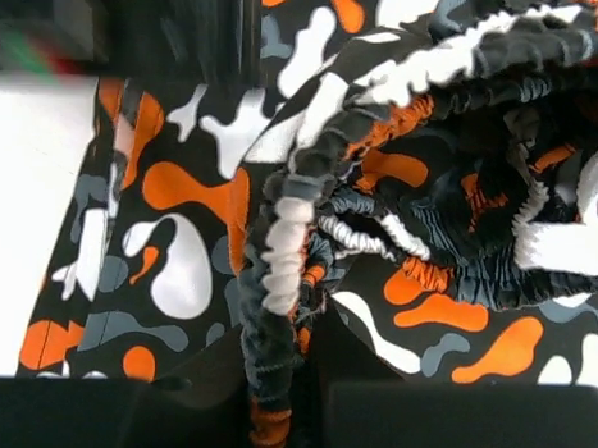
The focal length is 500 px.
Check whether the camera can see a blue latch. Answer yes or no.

No.

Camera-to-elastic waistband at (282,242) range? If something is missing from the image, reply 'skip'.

84 millimeters.

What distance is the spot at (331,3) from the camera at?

243 millimeters.

